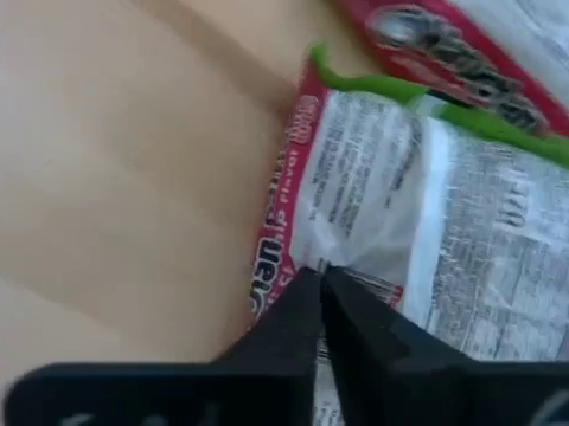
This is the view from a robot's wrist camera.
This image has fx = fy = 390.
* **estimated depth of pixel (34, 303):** 11.3 centimeters
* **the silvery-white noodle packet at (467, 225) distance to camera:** 10.9 centimeters
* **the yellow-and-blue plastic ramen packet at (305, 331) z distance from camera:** not found
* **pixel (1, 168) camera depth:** 10.5 centimeters
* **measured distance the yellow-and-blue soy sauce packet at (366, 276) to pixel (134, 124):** no yellow-and-blue soy sauce packet in this image
